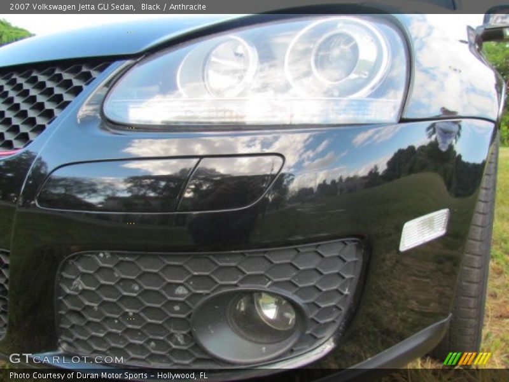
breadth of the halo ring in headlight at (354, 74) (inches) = 6.0
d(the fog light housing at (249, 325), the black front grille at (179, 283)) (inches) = 4.9
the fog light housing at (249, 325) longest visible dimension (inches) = 6.6
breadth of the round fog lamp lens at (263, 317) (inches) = 4.2
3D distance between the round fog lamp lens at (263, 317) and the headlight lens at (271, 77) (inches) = 14.1
